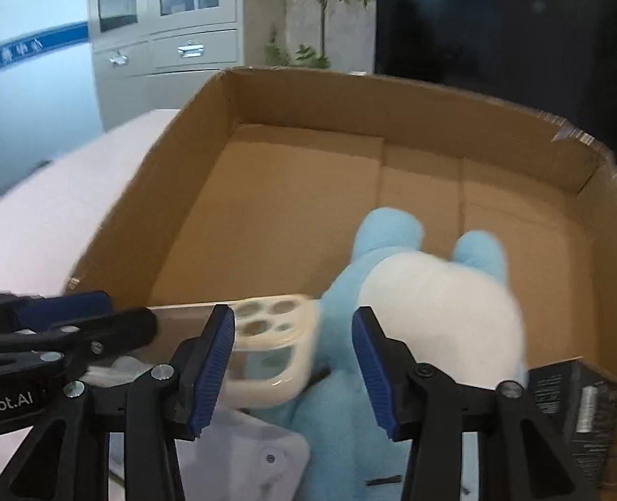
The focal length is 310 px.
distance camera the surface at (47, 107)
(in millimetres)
~820 millimetres
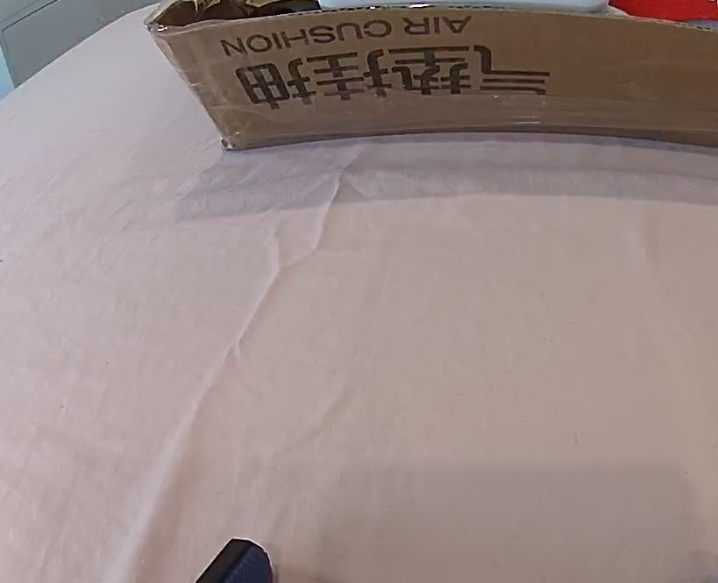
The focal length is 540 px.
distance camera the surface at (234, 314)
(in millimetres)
~165 millimetres
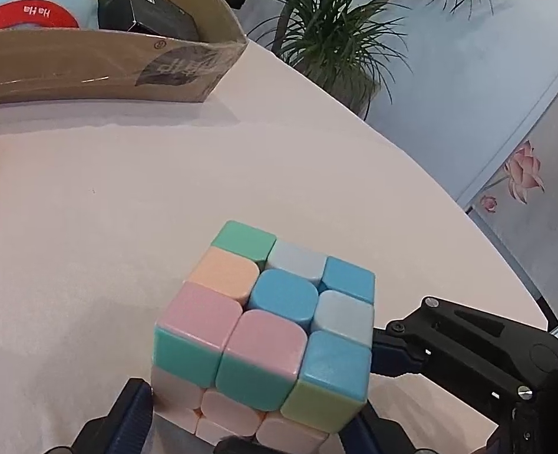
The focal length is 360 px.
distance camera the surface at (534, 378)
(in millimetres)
~103 millimetres
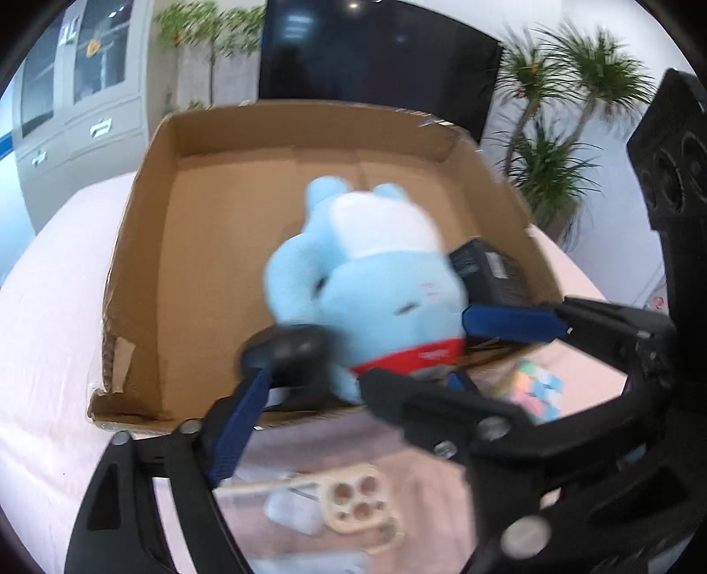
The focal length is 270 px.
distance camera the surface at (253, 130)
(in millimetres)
~271 millimetres
